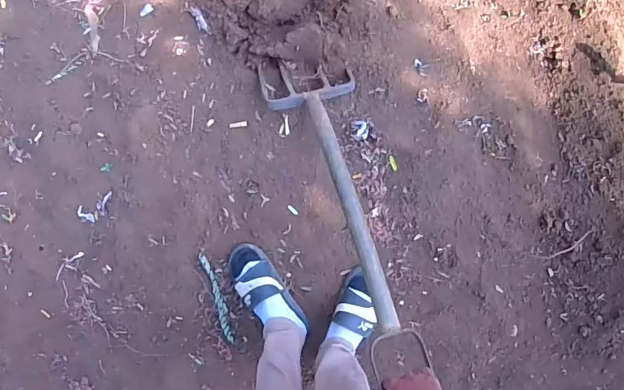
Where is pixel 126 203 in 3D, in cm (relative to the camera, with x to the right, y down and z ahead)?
(-43.7, 1.2, 102.2)

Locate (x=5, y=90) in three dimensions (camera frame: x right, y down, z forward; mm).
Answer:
(-759, -296, 951)

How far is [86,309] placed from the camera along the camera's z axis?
1.078 metres

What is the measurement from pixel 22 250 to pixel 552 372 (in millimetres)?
1514

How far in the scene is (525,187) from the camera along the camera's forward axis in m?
1.028

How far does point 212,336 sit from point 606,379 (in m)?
1.252

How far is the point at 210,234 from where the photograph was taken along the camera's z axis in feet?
3.498

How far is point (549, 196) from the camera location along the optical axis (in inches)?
40.11

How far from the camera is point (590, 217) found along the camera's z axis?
989 mm

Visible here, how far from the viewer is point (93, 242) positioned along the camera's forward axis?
1038mm

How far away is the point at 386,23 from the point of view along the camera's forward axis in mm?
954

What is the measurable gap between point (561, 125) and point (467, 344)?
0.601 meters

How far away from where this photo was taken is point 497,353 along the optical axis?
3.618ft

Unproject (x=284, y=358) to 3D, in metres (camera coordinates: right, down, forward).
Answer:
(-0.055, 0.346, 0.927)

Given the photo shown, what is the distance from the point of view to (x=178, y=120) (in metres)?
1.015

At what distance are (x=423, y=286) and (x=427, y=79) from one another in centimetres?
48.2
